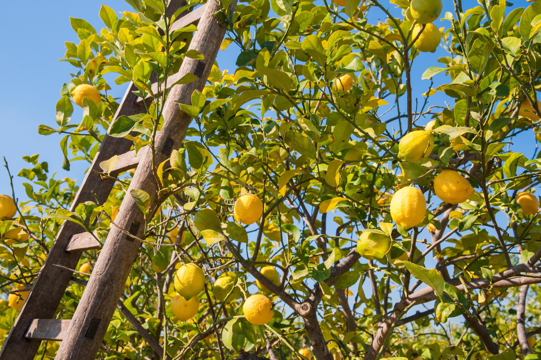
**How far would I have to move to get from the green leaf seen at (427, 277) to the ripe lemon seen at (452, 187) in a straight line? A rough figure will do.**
215 mm.

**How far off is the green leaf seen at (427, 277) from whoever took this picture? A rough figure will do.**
815 mm.

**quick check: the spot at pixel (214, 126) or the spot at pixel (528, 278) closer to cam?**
The spot at pixel (528, 278).

